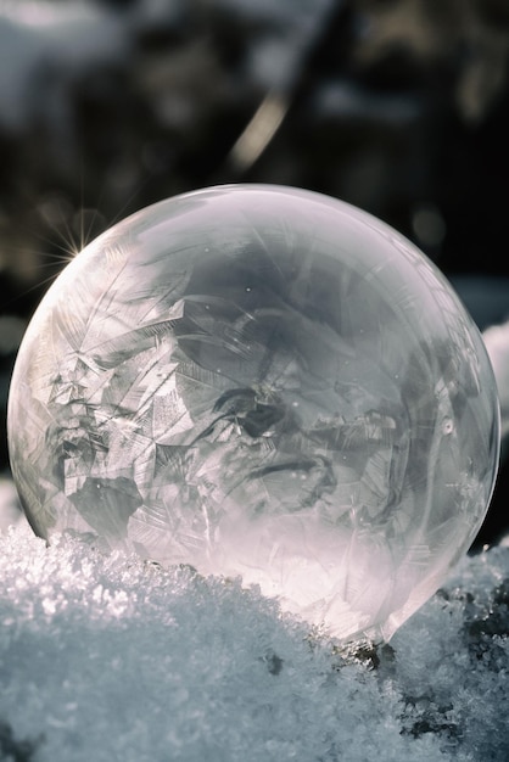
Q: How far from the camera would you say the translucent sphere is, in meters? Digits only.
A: 0.20
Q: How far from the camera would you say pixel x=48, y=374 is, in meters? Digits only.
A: 0.22
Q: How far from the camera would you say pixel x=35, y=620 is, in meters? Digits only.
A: 0.18
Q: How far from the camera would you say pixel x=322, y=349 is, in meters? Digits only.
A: 0.20
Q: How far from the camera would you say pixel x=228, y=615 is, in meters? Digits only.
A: 0.20
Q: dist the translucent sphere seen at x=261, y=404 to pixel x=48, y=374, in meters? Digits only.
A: 0.03
